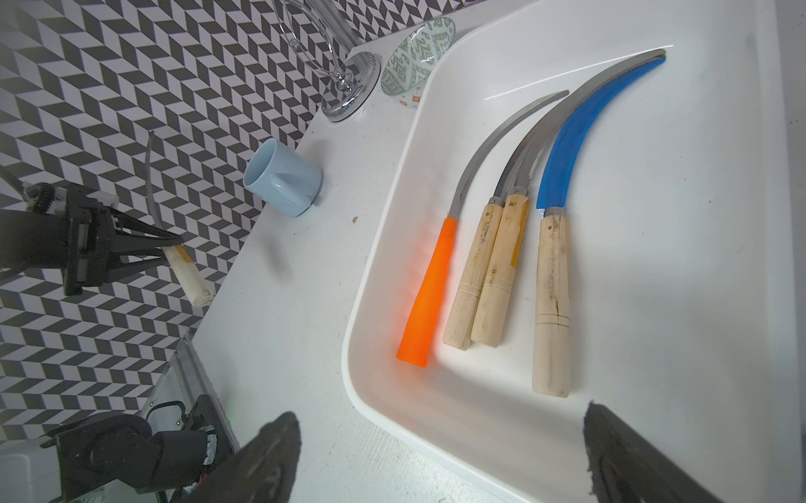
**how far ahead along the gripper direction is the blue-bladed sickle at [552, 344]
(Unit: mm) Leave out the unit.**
85

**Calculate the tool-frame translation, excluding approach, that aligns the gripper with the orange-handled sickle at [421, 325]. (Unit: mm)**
left: 1 and down: 80

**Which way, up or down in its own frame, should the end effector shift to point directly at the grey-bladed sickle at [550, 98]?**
up

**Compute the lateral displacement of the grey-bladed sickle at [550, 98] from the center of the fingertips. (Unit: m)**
right: 0.132

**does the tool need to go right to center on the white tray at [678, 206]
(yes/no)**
yes

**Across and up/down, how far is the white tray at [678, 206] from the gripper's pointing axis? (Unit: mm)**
right: 179 and up: 32

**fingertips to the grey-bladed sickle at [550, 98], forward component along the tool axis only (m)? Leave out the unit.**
0.272

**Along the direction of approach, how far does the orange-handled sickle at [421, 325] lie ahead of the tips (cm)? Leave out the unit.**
14.6

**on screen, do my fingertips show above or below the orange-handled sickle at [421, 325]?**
below

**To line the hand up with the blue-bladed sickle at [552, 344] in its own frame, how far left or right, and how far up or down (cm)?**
right: 8.7 and down: 4.4

